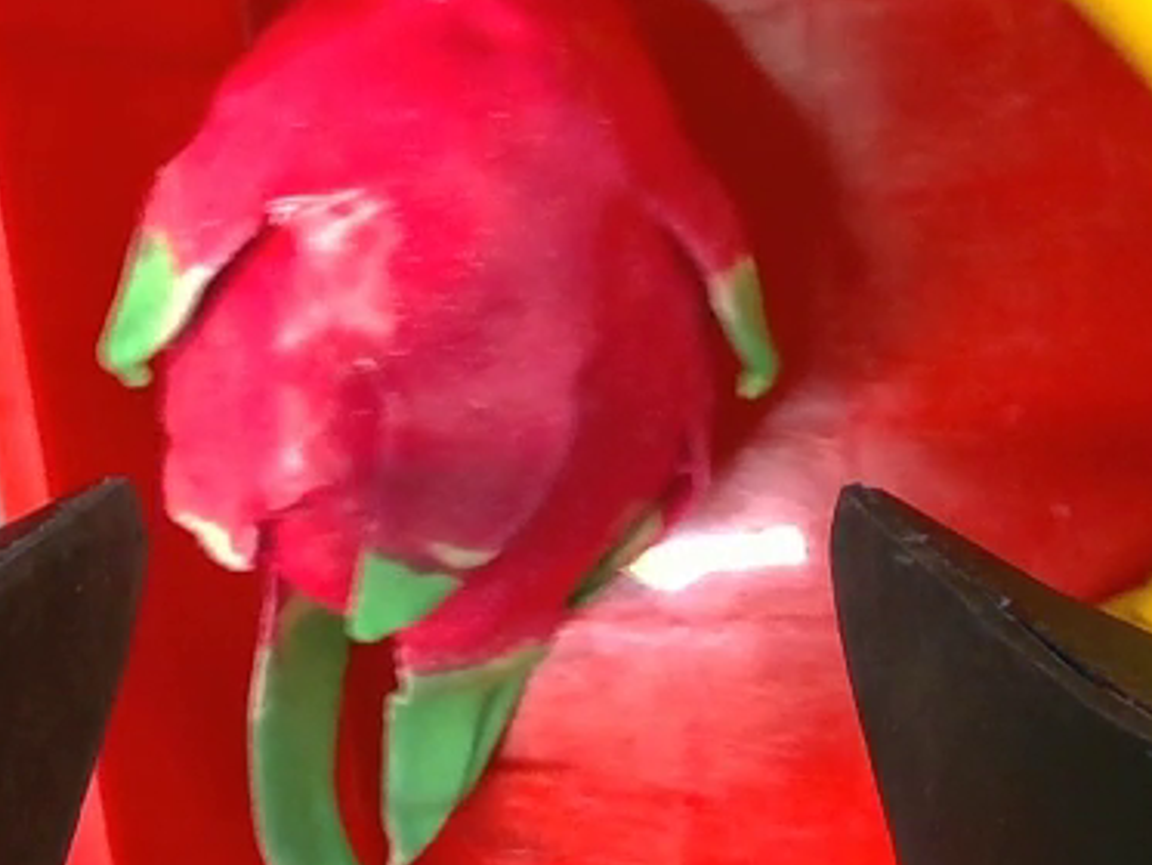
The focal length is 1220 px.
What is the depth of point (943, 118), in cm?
21.5
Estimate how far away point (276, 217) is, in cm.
16.5
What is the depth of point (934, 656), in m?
0.11
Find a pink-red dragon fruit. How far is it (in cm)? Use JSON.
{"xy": [443, 257], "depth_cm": 16.2}
